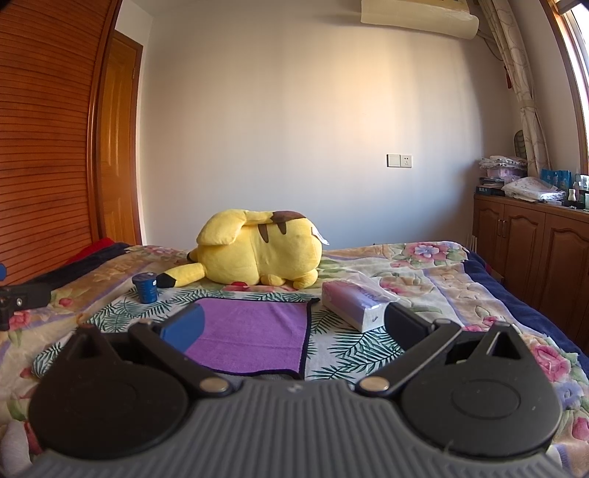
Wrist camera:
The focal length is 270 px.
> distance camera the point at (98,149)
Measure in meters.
0.84 m
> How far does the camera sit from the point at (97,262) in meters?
0.79 m
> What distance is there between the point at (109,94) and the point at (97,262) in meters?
1.35 m
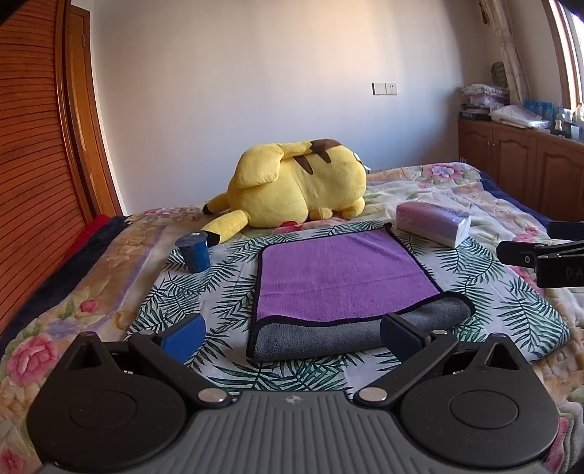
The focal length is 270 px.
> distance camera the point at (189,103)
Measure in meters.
1.40 m
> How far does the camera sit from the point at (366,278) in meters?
0.42 m
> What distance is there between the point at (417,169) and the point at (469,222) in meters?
0.56 m
